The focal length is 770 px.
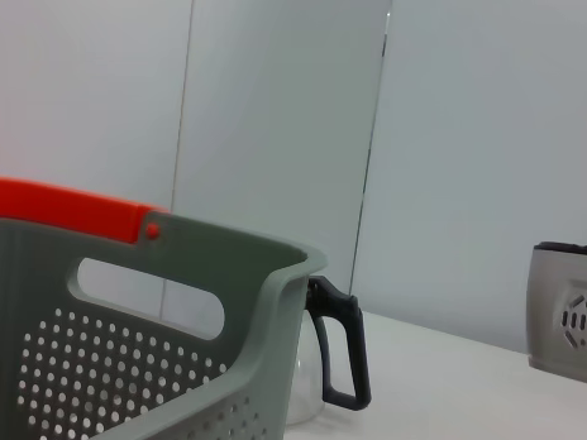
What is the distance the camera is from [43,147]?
1.753 ft

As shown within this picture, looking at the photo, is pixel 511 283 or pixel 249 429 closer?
pixel 249 429

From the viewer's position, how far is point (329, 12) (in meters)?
0.852

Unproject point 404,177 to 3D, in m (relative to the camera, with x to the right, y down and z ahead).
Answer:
(0.141, -0.054, 0.990)

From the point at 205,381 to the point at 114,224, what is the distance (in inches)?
4.13

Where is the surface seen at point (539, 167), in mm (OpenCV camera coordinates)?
(288, -62, 919)

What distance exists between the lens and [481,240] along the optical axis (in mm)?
958

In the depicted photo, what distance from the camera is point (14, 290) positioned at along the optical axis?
0.466 meters

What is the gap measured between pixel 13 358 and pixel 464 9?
687mm

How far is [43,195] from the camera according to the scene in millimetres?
463

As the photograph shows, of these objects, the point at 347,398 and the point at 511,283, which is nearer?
the point at 347,398

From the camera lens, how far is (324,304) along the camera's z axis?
619mm

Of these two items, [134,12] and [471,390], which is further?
[471,390]

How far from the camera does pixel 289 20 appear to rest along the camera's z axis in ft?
2.565

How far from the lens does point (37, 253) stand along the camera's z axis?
46.4cm

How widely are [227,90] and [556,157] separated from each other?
41.8 cm

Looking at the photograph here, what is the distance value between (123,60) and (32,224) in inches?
6.94

